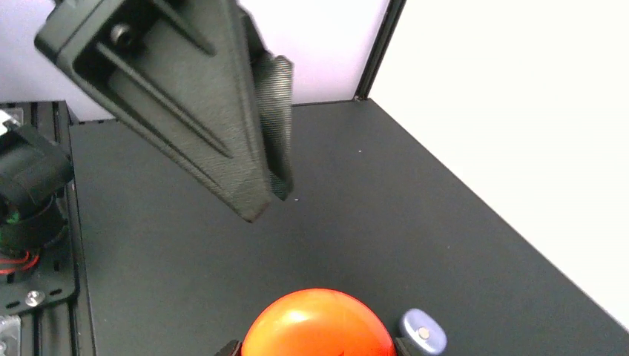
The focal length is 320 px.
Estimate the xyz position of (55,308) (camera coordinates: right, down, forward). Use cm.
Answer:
(-27.8, 14.1, 34.6)

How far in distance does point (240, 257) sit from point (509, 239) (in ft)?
1.679

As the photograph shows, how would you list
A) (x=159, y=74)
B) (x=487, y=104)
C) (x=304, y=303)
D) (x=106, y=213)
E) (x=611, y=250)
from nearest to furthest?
1. (x=304, y=303)
2. (x=159, y=74)
3. (x=106, y=213)
4. (x=611, y=250)
5. (x=487, y=104)

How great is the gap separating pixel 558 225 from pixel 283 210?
52.5cm

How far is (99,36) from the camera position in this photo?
11.2 cm

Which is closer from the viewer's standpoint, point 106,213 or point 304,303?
point 304,303

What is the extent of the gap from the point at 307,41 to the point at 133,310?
65.8 cm

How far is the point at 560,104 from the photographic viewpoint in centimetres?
56.7

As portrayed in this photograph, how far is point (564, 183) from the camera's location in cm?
58.6

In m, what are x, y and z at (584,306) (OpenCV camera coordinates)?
(0.463, 0.216, 0.538)

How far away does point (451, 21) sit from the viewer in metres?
0.705

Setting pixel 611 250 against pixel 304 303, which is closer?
pixel 304 303

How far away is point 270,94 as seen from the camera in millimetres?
171

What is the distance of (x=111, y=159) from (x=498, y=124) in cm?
73.3

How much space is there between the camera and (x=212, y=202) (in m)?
0.505

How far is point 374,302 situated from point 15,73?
684 millimetres

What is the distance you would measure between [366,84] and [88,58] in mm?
892

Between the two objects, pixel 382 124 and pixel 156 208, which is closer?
pixel 156 208

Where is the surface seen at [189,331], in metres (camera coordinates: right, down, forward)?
(-0.138, 0.173, 0.363)

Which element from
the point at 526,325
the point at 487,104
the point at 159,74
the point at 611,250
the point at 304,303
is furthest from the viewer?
the point at 487,104

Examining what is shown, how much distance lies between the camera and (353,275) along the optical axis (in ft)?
1.541

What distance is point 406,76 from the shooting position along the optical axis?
0.836 meters

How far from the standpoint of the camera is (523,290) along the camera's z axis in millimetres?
529
